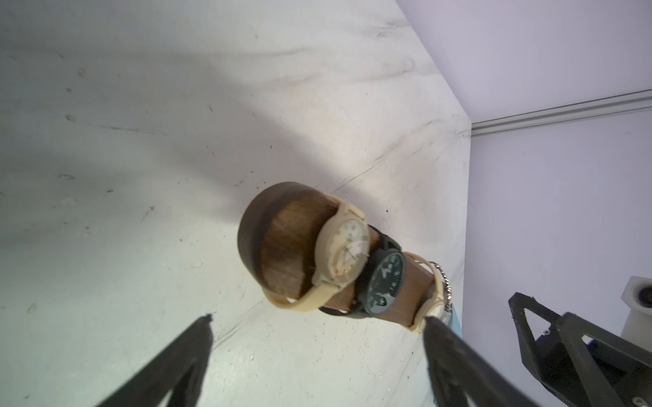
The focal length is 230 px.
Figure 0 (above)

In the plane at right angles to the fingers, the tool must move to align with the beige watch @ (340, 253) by 0.009 m right and 0.020 m up.
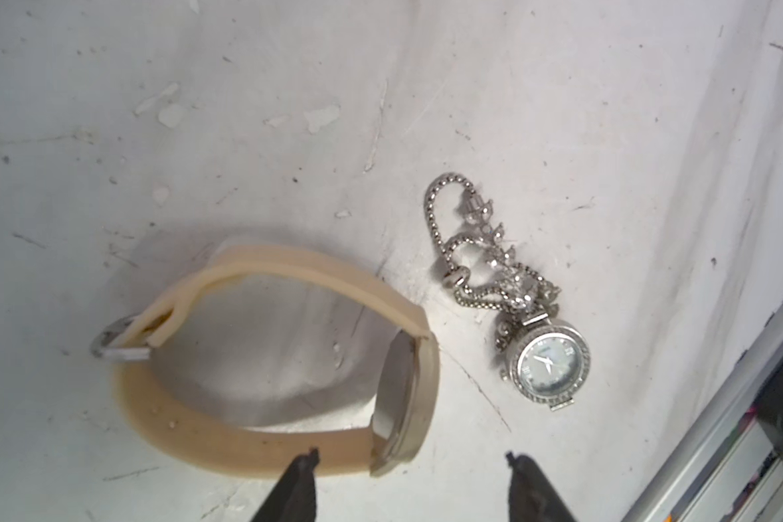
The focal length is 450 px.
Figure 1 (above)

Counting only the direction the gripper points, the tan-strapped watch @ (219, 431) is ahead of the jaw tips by 0.021 m.
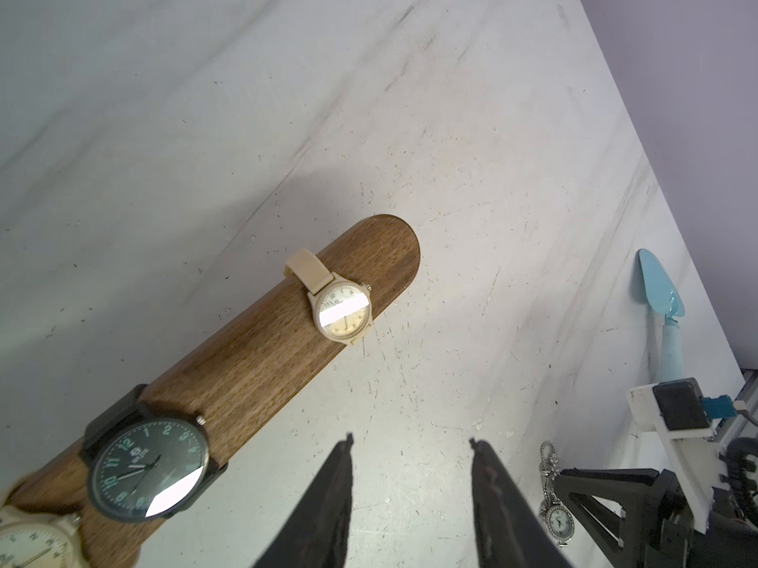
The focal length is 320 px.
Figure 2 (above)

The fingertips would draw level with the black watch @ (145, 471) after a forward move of 0.024 m.
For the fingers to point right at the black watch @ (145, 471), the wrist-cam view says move down.
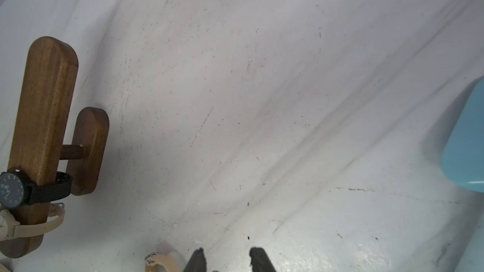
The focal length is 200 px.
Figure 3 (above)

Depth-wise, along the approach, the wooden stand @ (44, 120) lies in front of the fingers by 0.152 m.
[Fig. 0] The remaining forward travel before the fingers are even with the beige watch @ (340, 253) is 0.021 m.
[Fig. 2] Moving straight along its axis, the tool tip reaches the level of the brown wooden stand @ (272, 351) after 0.070 m.
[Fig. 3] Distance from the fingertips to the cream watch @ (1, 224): 0.301 m.
